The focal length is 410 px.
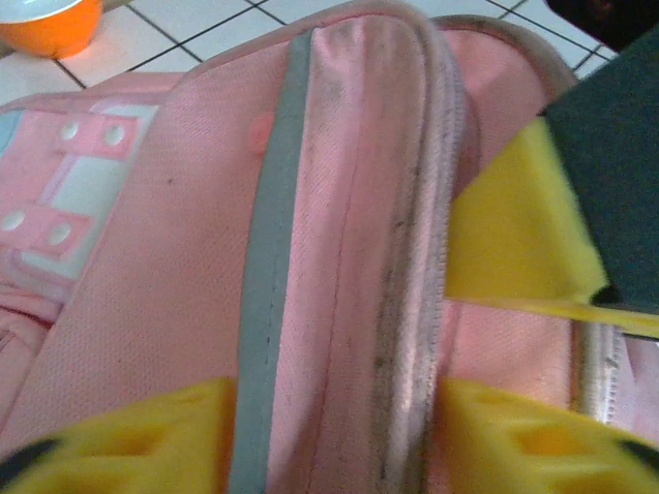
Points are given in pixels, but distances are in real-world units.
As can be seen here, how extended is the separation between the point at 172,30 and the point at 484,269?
1.484 ft

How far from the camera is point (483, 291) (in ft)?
0.270

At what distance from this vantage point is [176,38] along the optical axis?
0.414 meters

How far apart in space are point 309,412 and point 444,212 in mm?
53

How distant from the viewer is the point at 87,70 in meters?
0.386

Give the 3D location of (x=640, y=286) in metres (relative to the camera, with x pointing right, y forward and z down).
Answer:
(0.047, 0.061, 0.006)

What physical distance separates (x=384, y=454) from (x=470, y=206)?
52 mm

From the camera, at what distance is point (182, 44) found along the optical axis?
40.9 centimetres

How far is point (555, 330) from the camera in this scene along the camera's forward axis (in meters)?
0.091

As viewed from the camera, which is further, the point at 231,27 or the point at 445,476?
the point at 231,27

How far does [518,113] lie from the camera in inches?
4.51

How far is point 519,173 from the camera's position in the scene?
76 mm

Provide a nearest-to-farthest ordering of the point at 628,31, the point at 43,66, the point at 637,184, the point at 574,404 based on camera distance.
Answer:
1. the point at 637,184
2. the point at 574,404
3. the point at 628,31
4. the point at 43,66

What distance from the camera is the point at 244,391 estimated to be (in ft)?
0.289

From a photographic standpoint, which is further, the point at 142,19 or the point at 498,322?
the point at 142,19

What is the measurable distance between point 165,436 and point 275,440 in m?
0.025

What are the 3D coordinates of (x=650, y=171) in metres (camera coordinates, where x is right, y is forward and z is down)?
(0.051, 0.065, -0.012)
